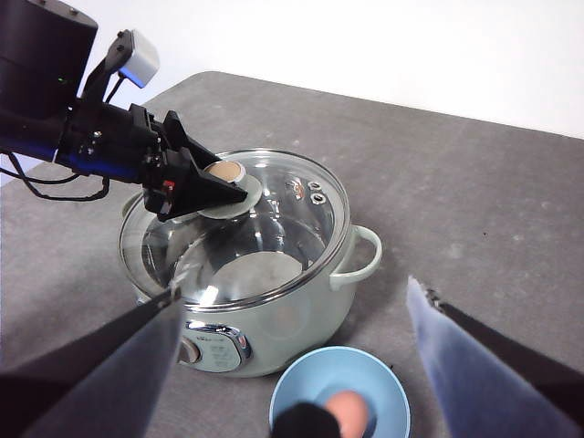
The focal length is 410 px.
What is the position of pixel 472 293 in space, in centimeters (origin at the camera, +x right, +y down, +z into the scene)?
(20.7, 9.1, 49.5)

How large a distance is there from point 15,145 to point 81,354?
0.905 feet

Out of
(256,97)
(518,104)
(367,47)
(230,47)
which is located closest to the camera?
(518,104)

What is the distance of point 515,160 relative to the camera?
66.9 cm

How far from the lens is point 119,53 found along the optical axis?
307 mm

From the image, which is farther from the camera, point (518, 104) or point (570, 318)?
point (518, 104)

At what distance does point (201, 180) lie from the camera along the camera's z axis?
14.34 inches

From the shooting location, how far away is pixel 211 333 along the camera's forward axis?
0.362 m

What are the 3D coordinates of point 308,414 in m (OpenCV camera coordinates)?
(0.008, 0.175, 0.367)

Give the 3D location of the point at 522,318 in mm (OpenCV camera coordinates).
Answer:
(249, 113, 463)

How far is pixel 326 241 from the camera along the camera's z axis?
18.46 inches

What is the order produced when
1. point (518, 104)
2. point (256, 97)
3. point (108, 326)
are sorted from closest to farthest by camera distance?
point (108, 326), point (518, 104), point (256, 97)

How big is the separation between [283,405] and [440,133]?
22.18 inches

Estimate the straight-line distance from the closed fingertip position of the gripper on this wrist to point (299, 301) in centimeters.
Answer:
24.2

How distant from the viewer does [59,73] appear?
28.1 centimetres

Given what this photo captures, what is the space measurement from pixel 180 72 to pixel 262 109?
411mm

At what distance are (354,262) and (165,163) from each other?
0.202m

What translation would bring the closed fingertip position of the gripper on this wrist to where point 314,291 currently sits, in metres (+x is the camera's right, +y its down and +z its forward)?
(0.014, 0.042, 0.242)

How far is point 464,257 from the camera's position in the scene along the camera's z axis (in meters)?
0.536

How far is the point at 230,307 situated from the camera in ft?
1.150

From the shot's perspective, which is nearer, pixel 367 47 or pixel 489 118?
pixel 489 118

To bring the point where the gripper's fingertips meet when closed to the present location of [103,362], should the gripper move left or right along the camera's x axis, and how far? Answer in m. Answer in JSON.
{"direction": "left", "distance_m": 0.040}

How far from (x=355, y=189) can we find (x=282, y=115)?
296mm

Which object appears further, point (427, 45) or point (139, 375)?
point (427, 45)

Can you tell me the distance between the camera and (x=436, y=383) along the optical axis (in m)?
0.113

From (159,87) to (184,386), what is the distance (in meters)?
0.929

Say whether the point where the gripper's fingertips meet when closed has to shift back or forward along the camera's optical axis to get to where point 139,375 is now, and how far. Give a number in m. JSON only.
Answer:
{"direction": "back", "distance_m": 0.034}
